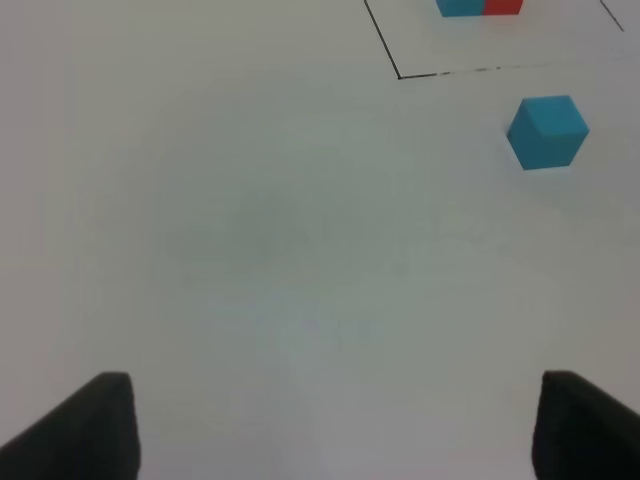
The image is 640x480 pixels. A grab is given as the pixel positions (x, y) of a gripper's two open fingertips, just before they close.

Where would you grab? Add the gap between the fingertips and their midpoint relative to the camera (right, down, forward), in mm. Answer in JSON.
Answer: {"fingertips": [[487, 137], [590, 139]], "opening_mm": 85, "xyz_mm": [167, -82, 477]}

